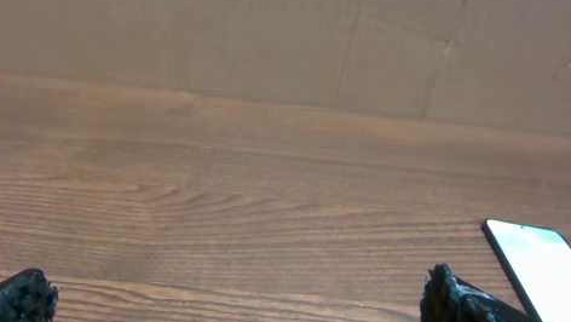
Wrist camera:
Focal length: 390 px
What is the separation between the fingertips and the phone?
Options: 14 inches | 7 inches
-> 14 inches
